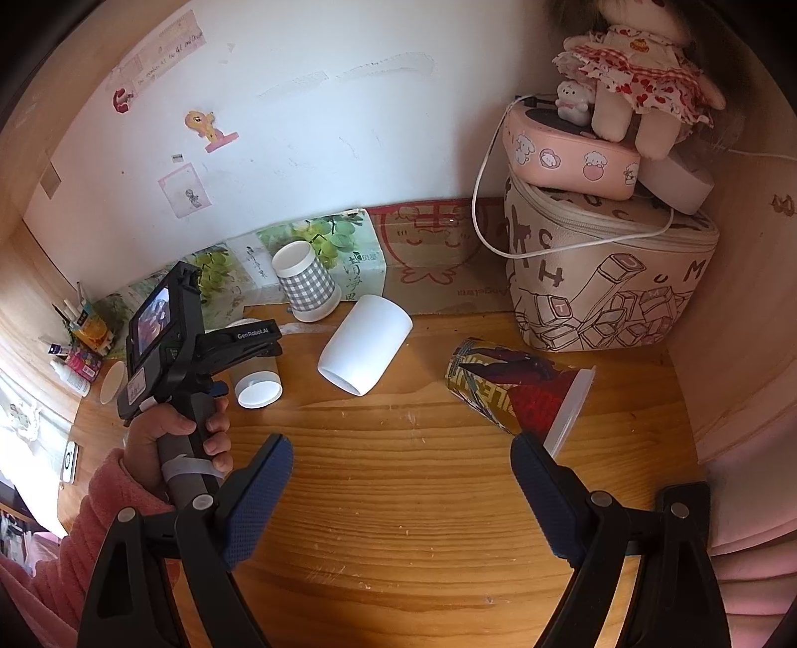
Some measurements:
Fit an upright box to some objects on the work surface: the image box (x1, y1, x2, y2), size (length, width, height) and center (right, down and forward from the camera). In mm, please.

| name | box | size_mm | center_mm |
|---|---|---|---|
| white cup | [318, 295, 412, 396] | [92, 54, 56] | [-29, 29, 301] |

